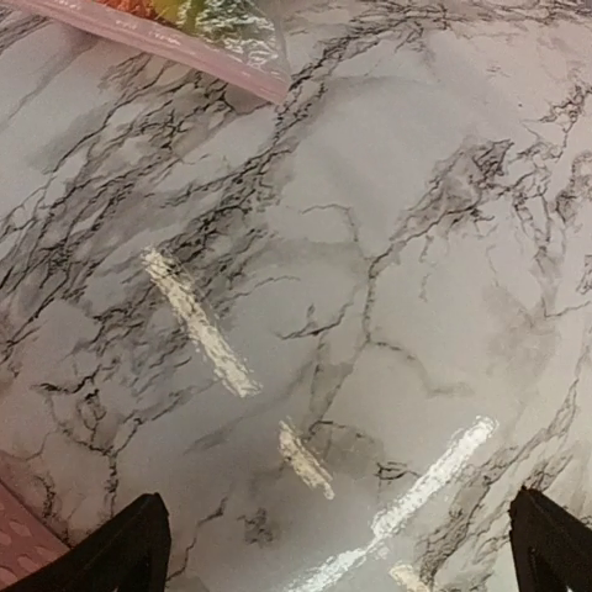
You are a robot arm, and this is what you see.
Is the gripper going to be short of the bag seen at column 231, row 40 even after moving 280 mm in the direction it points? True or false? false
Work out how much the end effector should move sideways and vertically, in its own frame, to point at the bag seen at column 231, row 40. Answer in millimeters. left by 49 mm, up by 132 mm
